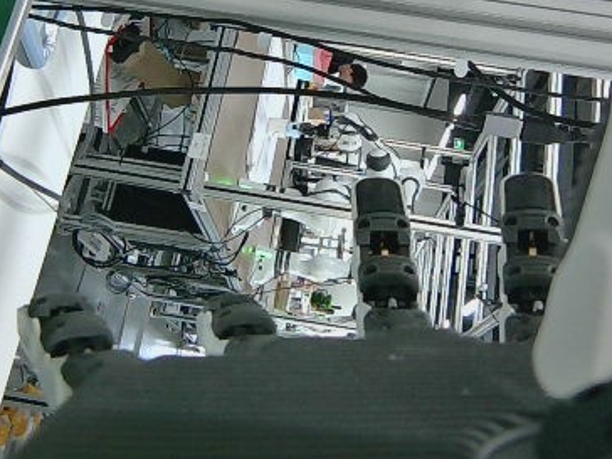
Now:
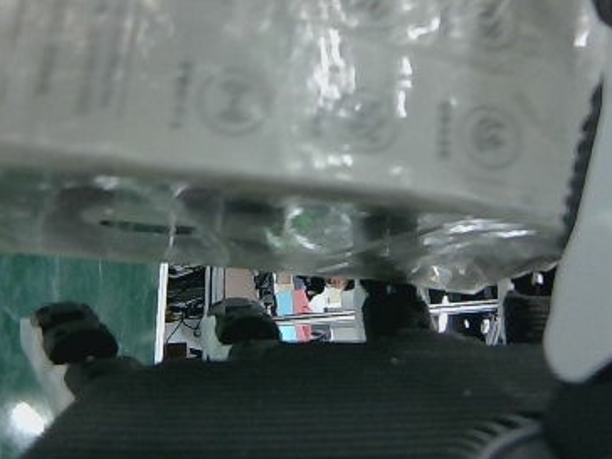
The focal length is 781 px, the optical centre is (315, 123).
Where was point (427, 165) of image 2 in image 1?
out of view
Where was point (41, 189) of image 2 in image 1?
out of view
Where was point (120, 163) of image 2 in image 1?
out of view
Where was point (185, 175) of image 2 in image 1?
out of view
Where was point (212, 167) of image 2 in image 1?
out of view
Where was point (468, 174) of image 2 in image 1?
out of view
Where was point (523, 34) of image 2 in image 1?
out of view
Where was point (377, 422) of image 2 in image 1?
on the gripper
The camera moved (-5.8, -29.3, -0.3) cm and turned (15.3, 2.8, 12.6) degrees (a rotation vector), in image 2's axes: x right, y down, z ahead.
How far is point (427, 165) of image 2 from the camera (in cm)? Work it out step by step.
In image 1: out of view, so can't triangulate
Depth by eye ≈ 10.9 cm
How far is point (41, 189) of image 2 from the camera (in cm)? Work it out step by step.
In image 1: out of view, so can't triangulate
Depth by eye ≈ 11.0 cm
